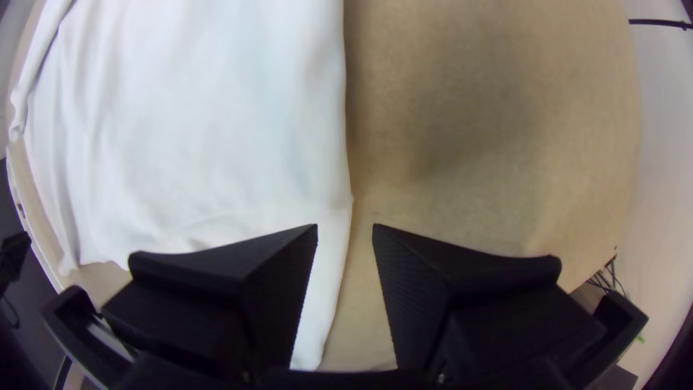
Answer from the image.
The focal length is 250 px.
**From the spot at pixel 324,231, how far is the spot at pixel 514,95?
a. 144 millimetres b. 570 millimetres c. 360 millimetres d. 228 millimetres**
a

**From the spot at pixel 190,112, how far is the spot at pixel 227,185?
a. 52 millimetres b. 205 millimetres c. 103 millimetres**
a

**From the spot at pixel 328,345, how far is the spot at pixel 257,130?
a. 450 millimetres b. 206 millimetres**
b

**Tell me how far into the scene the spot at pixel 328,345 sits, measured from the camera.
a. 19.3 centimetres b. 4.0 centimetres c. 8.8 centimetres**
a

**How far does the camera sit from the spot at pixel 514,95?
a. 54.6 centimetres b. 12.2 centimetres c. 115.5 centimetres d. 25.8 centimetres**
b

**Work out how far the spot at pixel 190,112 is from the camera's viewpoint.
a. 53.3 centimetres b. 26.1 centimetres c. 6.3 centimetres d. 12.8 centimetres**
d

